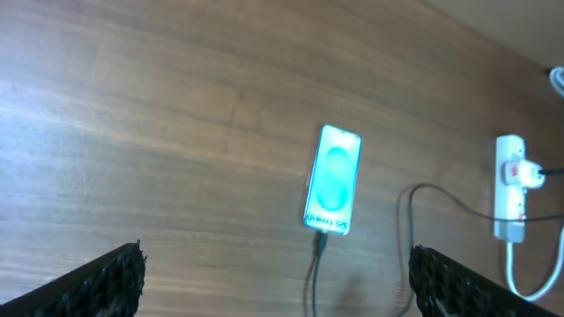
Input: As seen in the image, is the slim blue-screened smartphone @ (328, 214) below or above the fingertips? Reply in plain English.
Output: The slim blue-screened smartphone @ (328, 214) appears above the fingertips in the image.
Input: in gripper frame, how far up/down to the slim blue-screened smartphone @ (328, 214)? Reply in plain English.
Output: The up/down offset of the slim blue-screened smartphone @ (328, 214) from the tool axis, in the gripper's frame, is 17.0 cm down.
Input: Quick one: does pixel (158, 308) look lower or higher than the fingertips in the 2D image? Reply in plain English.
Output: In the 2D image, pixel (158, 308) appears lower than the fingertips.
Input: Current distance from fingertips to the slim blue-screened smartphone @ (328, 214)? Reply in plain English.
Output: From the end effector fingertips to the slim blue-screened smartphone it is 30.9 cm.
